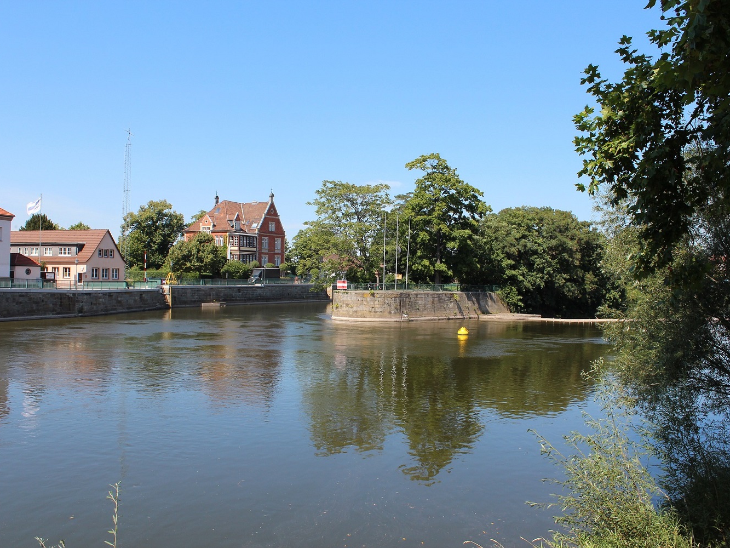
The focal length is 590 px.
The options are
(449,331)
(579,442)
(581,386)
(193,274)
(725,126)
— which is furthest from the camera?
(193,274)

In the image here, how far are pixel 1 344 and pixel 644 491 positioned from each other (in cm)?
2978

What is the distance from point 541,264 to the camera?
57326 mm

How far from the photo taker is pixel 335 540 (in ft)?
30.9

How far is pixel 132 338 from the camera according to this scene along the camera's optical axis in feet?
110

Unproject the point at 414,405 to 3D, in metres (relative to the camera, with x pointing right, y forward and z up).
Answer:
(1.54, 18.63, -4.13)

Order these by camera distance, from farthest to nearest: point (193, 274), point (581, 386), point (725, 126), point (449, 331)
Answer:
point (193, 274) → point (449, 331) → point (581, 386) → point (725, 126)

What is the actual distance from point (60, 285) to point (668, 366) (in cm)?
4530

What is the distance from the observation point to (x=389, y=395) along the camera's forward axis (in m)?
20.1

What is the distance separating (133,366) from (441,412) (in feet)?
44.6

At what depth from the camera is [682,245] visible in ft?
43.8

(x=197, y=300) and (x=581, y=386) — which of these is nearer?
(x=581, y=386)

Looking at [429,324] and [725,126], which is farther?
[429,324]

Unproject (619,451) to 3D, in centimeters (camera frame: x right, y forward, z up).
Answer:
(383, 895, -267)

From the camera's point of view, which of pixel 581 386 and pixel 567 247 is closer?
pixel 581 386

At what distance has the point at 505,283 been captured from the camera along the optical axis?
5927 cm

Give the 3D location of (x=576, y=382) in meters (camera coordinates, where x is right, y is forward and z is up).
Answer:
(8.32, 23.44, -4.28)

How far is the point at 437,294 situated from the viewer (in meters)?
53.4

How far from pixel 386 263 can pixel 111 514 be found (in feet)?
158

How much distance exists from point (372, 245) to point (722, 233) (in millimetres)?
46212

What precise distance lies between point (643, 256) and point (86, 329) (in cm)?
3600

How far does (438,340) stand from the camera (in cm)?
3698

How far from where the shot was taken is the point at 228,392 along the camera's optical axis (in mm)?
20096
